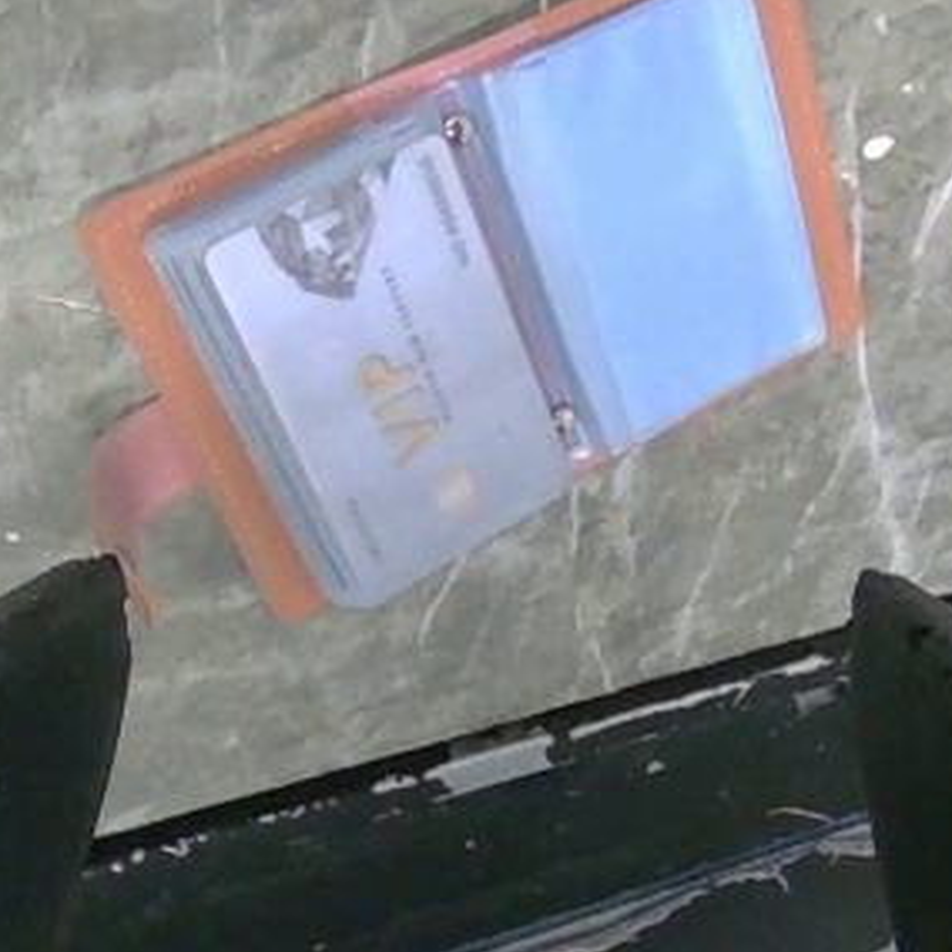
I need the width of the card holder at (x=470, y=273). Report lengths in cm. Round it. approx. 10 centimetres
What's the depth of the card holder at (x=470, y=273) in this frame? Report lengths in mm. approx. 302 millimetres
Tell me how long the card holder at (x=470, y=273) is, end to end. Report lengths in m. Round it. approx. 0.18 metres
